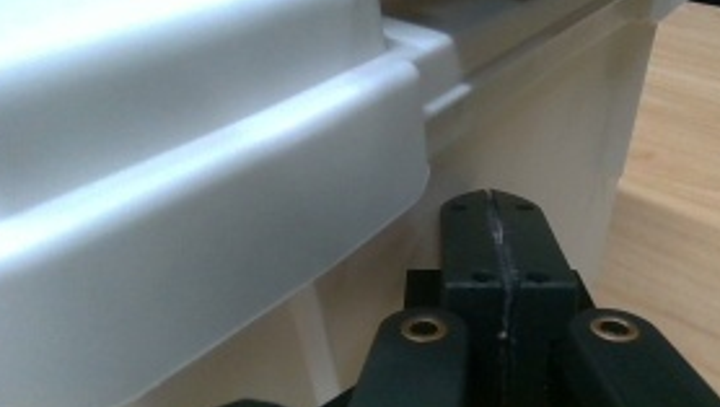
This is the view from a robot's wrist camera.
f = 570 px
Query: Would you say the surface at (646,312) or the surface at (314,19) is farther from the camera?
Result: the surface at (646,312)
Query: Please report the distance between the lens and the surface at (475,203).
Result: about 9.7 cm
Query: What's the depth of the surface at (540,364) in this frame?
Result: about 7.5 cm
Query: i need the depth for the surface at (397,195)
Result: about 7.5 cm
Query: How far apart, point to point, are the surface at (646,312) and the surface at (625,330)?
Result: about 14.6 cm
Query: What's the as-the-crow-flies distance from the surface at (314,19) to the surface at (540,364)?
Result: about 5.3 cm
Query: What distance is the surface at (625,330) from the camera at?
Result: about 6.8 cm
